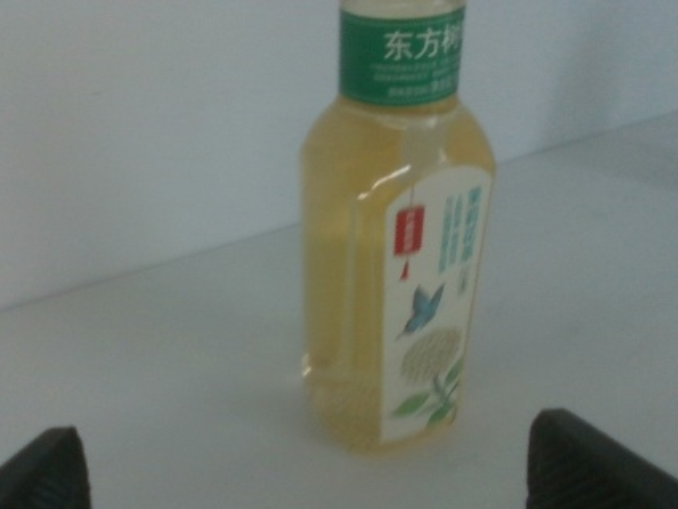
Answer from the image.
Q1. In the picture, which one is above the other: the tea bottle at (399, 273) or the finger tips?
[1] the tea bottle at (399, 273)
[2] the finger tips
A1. 1

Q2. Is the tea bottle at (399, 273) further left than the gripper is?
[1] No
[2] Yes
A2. 1

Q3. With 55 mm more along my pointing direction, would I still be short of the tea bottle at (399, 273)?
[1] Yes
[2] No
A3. 1

